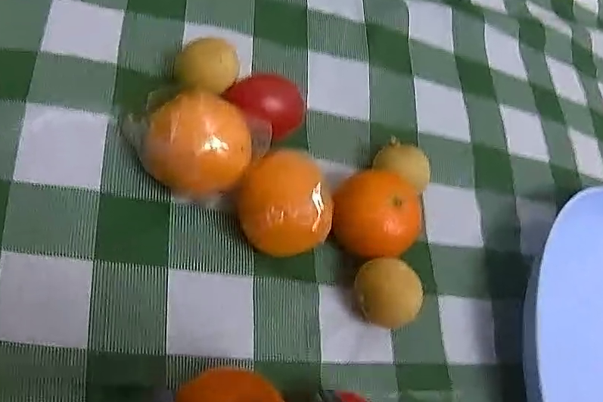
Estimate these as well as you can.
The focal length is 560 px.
If the arm picks up objects in order from the left of the image to the right, which does it grab first, the red tomato at (272, 100) or the yellow fruit at (386, 288)?

the red tomato

Using the usual image convention with the origin at the top-left corner, which has a greater row index: the yellow fruit at (386, 288) or the red tomato at (272, 100)?

the yellow fruit

If this photo were mirrored by mistake, on which side of the red tomato at (272, 100) would the yellow fruit at (386, 288) appear, right or left?

left

Scrolling through this picture from its upper end, which of the yellow fruit at (386, 288) or the red tomato at (272, 100) do you come across first?

the red tomato

